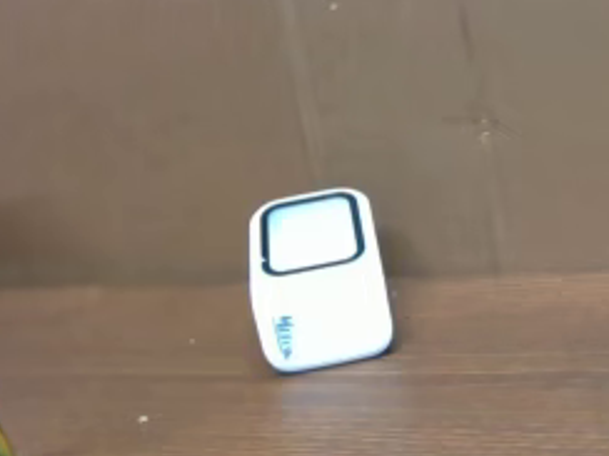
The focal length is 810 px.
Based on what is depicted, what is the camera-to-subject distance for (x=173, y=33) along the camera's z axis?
0.696 m

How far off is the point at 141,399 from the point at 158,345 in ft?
0.286

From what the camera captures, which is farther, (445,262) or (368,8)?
(445,262)

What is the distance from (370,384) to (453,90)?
0.232 m

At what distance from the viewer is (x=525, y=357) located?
504 mm

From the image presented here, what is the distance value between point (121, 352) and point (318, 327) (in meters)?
0.190

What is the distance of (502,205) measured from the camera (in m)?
0.620

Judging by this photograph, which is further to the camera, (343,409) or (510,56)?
(510,56)

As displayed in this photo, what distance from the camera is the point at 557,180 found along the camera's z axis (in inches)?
23.33

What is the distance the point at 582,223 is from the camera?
1.952 feet

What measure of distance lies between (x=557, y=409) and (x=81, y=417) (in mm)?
320

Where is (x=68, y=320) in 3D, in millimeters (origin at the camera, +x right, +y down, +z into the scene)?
(-203, 83, 746)

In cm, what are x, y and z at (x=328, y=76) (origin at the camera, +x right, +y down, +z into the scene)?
(2.1, -11.7, 64.7)

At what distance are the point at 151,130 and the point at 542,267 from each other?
0.359 meters

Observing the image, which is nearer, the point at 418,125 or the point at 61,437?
the point at 61,437

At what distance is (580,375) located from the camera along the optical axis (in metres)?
0.468

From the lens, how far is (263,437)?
48.7cm

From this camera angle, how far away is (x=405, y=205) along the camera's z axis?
0.659 metres

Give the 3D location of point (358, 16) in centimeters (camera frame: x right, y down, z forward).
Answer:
(4.2, -15.6, 61.9)

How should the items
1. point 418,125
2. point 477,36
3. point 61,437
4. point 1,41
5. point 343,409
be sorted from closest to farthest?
point 343,409, point 61,437, point 477,36, point 418,125, point 1,41

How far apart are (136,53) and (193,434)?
1.151 feet

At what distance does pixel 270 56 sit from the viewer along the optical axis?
0.663 metres

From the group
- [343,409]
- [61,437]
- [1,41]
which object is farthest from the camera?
[1,41]
